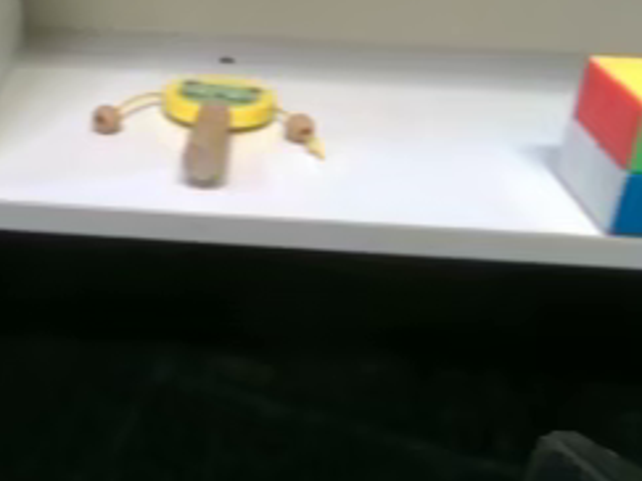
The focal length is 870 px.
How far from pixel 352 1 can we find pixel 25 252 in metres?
0.22

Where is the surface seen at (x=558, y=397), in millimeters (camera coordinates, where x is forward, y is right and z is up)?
(399, 94, -64)

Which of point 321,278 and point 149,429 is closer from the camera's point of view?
point 149,429

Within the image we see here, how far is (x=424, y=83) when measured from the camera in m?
0.46

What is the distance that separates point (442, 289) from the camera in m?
0.45

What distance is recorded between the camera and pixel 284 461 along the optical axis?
346 millimetres

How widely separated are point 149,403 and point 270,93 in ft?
0.48

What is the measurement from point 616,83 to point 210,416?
19.7 cm

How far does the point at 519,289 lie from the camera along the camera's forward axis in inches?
17.87

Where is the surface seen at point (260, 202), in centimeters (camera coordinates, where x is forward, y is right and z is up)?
(33.1, -2.4, 1.5)

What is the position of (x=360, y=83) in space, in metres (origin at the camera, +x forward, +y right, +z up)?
(0.449, 0.018, 0.080)

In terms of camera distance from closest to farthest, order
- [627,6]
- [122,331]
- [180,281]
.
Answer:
[122,331] → [180,281] → [627,6]

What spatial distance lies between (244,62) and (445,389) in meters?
0.19

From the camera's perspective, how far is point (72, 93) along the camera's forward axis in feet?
1.29

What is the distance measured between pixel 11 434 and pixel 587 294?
279 mm

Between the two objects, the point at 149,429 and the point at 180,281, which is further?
the point at 180,281

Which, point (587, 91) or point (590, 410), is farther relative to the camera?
point (590, 410)

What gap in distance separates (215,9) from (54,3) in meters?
0.09

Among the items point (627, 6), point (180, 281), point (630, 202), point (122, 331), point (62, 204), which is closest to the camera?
point (62, 204)

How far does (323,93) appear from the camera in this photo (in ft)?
1.41

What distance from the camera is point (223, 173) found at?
1.121 ft

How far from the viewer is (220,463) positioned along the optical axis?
1.109 ft

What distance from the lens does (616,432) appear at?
0.39 metres
